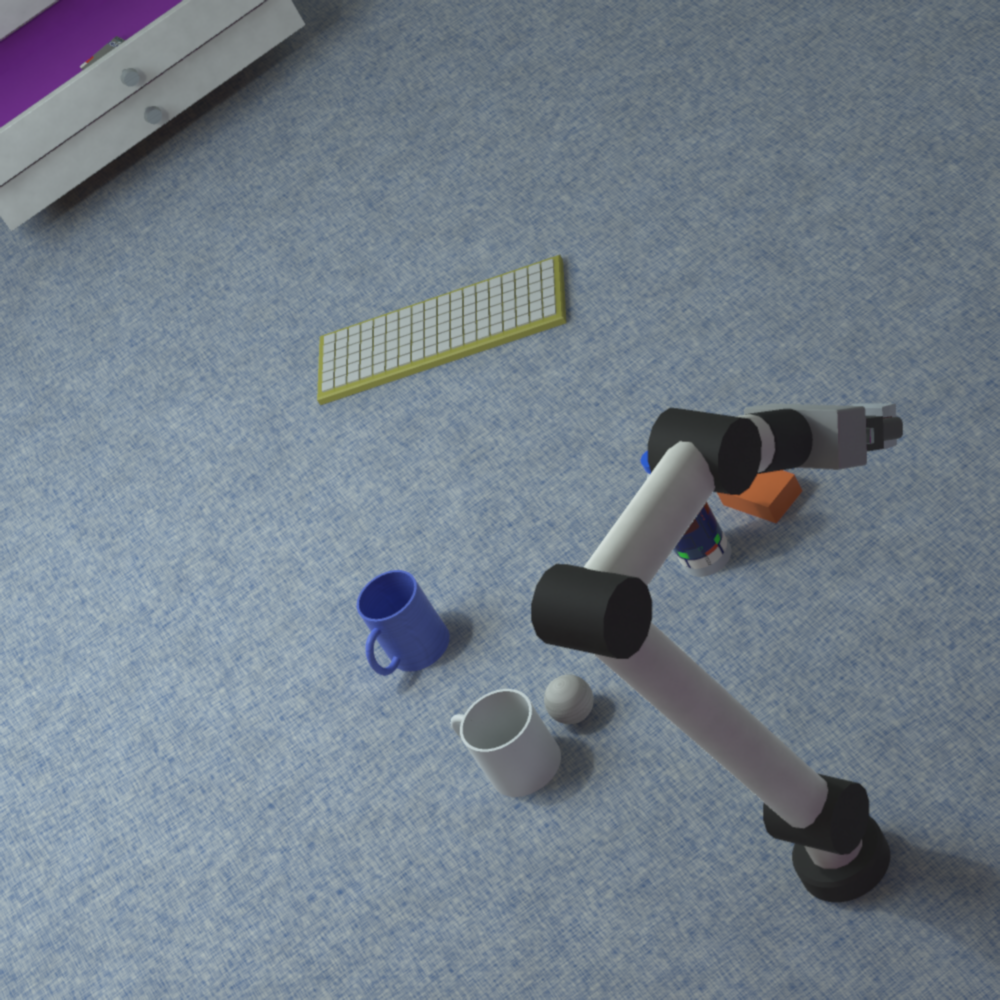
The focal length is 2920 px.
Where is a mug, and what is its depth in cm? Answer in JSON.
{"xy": [401, 623], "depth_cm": 345.3}
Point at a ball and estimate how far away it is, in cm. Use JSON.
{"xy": [568, 699], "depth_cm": 330.6}
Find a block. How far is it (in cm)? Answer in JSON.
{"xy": [766, 496], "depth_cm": 342.3}
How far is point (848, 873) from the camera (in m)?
3.00
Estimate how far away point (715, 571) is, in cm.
341.5
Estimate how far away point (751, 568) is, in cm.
339.7
